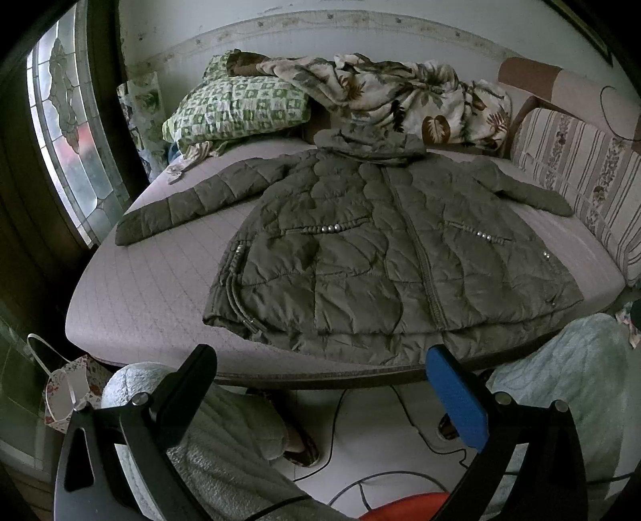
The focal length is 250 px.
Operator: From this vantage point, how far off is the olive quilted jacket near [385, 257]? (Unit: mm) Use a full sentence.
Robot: Relative to the camera, the olive quilted jacket near [385, 257] sits at a depth of 307 mm.
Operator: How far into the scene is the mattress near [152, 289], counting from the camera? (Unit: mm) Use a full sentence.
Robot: The mattress near [152, 289] appears at a camera distance of 332 mm.
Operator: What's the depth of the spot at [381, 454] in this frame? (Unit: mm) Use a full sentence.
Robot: From where the picture was taken, the spot at [381, 454] is about 488 mm away.
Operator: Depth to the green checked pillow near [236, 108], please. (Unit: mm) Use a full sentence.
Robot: The green checked pillow near [236, 108] sits 631 mm from the camera.
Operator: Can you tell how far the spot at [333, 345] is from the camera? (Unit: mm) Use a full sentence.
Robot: Measured from the camera, the spot at [333, 345] is 262 mm away.
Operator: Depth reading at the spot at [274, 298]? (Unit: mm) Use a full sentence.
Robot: In camera coordinates, the spot at [274, 298] has a depth of 263 mm.
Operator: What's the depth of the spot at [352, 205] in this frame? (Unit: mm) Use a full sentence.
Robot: The distance between the camera and the spot at [352, 205] comes out to 393 mm.
